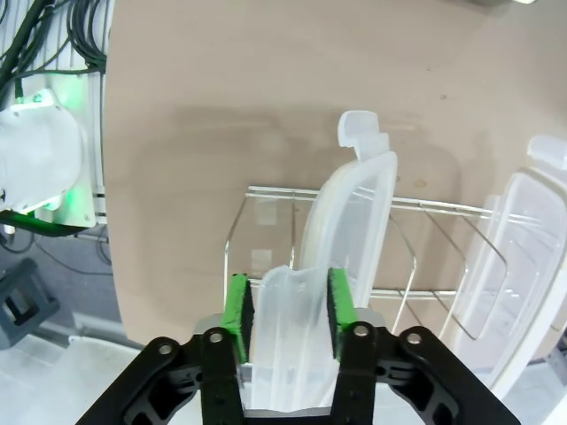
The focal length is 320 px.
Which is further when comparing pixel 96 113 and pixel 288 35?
pixel 96 113

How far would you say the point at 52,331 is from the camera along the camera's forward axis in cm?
144.2

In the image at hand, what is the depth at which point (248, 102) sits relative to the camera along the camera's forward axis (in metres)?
0.246

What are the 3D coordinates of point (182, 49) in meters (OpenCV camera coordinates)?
(-0.084, -0.140, 0.231)

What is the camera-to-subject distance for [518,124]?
0.238 meters

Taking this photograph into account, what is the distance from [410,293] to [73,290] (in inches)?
63.81

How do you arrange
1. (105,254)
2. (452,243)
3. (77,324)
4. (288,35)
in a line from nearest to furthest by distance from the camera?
1. (288,35)
2. (452,243)
3. (105,254)
4. (77,324)

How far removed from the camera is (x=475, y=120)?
0.241 m

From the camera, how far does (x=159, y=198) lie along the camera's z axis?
0.907 feet

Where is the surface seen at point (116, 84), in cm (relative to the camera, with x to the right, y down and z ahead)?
(-14.8, -11.9, 24.1)

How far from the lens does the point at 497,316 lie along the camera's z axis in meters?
0.310

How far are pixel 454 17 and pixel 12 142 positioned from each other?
474mm

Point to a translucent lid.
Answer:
(350, 221)

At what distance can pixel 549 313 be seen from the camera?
11.8 centimetres

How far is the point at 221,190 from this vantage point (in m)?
0.272

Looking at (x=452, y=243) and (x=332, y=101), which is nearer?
(x=332, y=101)

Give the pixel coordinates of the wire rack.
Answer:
(266, 204)

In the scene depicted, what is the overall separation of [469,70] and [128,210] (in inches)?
13.20

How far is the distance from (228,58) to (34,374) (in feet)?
5.875
